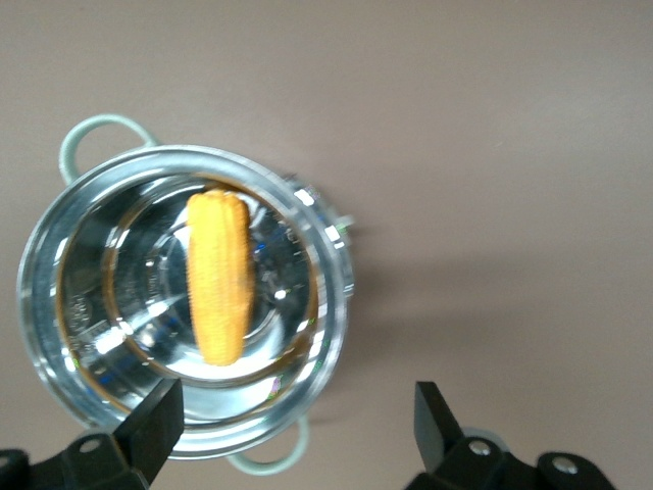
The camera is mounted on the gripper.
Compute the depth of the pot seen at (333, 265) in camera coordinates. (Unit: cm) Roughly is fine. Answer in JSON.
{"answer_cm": 27}
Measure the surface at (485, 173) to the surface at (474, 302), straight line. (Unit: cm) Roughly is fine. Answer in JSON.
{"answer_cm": 14}
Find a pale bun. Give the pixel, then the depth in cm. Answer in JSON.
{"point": null, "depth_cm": null}
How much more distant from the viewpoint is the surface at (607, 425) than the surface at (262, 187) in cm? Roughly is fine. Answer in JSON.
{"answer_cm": 19}
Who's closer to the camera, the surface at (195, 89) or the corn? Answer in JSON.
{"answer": "corn"}
